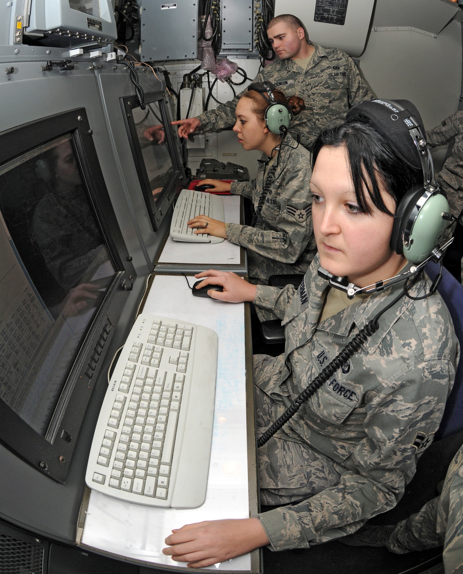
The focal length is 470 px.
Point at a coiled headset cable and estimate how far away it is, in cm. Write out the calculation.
Location: (342, 360)
Endpoints: (257, 442), (441, 263)
Apparent size = √((441 − 257)² + (442 − 263)²) = 257 px
Real size ≈ 50.3 cm
Distance from the camera = focal length × real size / apparent size = 470 × 50.3 / 257 = 92.0 cm
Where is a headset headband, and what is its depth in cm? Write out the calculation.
Location: (416, 141)
Endpoints: (392, 100), (438, 188)
Apparent size = √((438 − 392)² + (188 − 100)²) = 99 px
Real size ≈ 15.7 cm
Distance from the camera = focal length × real size / apparent size = 470 × 15.7 / 99 = 74.5 cm
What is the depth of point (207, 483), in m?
0.824
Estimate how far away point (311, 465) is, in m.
1.019
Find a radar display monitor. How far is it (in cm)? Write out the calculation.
Location: (153, 152)
Endpoints: (145, 94), (158, 228)
Apparent size = √((158 − 145)² + (228 − 94)²) = 135 px
Real size ≈ 42.9 cm
Distance from the camera = focal length × real size / apparent size = 470 × 42.9 / 135 = 149.4 cm
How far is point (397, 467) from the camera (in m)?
0.837
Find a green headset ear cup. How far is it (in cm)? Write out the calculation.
Location: (404, 215)
Endpoints: (392, 250), (416, 183)
Apparent size = √((416 − 392)² + (250 − 183)²) = 71 px
Real size ≈ 11.3 cm
Distance from the camera = focal length × real size / apparent size = 470 × 11.3 / 71 = 74.8 cm
